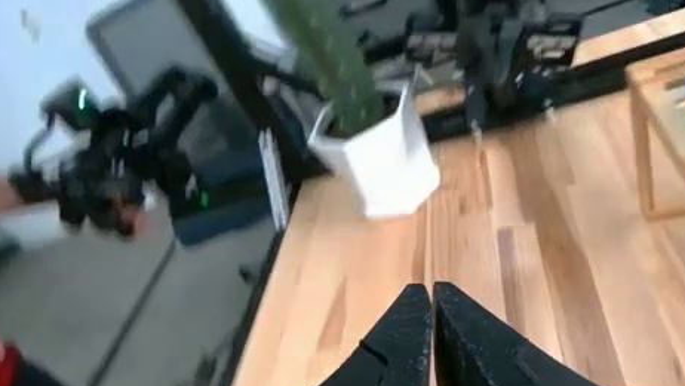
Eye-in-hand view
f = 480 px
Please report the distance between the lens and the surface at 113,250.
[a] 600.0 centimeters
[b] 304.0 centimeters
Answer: b
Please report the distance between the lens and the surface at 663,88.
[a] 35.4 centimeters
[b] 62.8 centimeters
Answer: a
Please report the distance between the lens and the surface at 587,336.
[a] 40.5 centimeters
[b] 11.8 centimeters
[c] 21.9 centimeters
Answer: a
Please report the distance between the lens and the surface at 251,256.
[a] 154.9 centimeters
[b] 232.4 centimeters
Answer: b
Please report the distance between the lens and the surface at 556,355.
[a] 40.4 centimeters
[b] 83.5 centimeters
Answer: a
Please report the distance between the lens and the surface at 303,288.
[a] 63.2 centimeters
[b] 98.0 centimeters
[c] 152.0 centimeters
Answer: a
